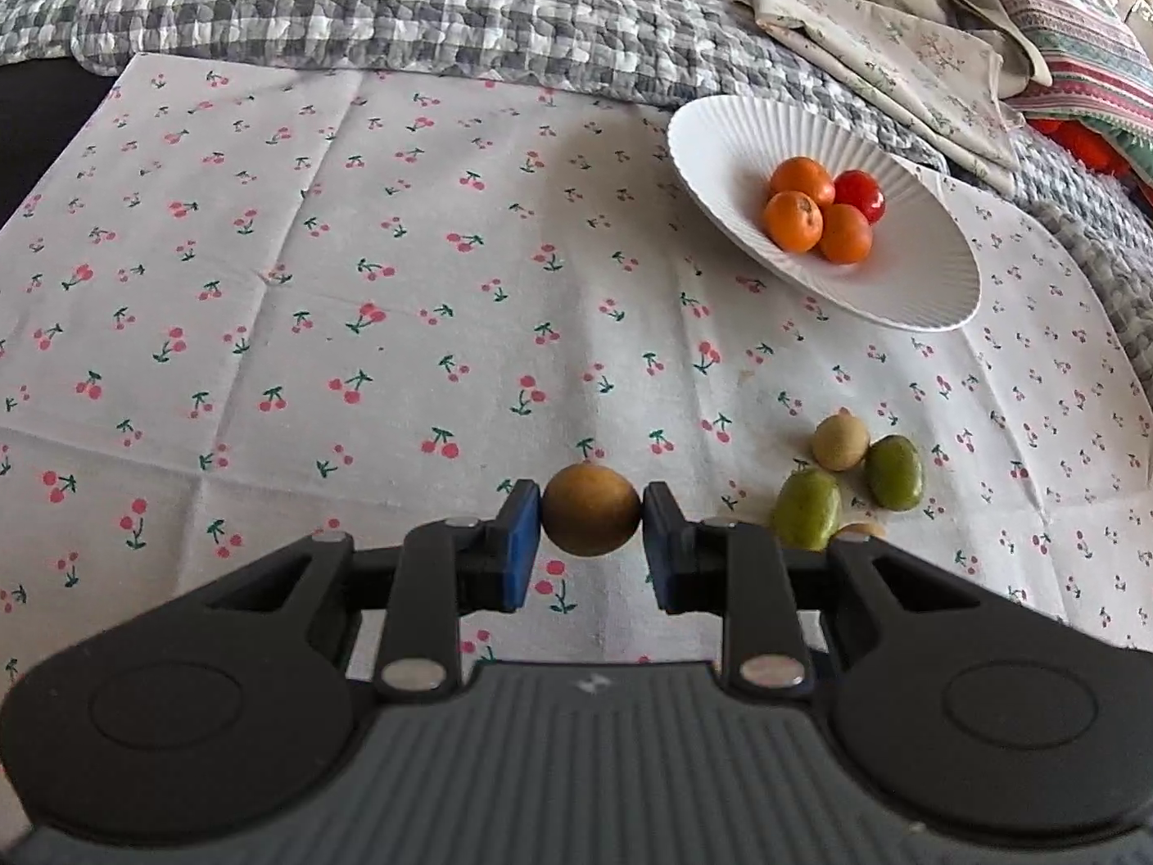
**Question:** If this photo were placed immediately to the right of another photo, would the cherry-print cloth at [274, 305] be closer to the join than to this photo's outer edge?
**Answer:** yes

**Question:** Should the camera pan right to bring the cherry-print cloth at [274, 305] to the centre of the shot?
**Answer:** no

